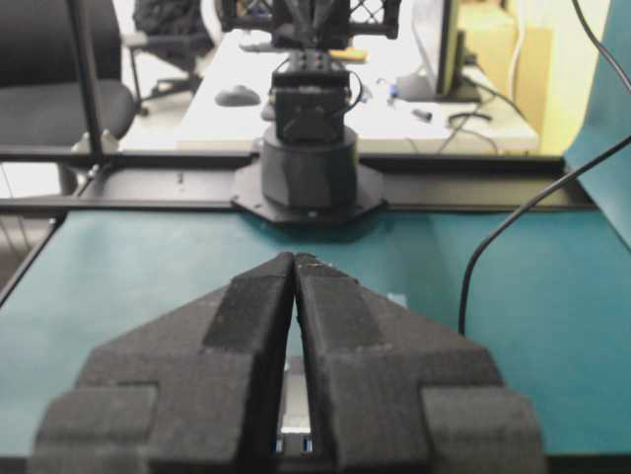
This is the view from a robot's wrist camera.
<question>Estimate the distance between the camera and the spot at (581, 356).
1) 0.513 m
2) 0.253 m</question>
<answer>1</answer>
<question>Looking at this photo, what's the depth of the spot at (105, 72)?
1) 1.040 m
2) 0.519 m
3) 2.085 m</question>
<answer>3</answer>
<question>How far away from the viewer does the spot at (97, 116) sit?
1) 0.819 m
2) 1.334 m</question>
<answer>1</answer>
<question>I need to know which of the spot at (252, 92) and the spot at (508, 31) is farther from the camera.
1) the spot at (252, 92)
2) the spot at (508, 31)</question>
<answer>2</answer>
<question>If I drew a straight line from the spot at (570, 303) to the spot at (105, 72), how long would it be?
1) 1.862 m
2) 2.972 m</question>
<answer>1</answer>
